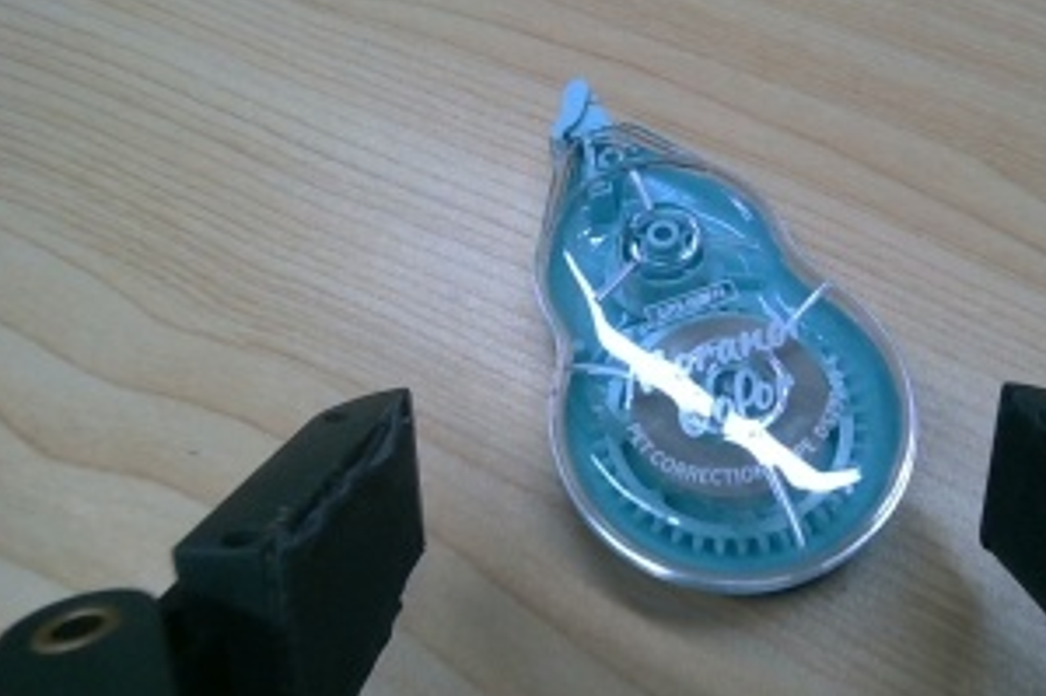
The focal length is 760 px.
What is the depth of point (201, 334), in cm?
13.1
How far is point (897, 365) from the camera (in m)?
0.112
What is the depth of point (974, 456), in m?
0.117
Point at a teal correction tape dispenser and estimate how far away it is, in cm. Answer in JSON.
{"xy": [732, 403], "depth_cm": 10.7}
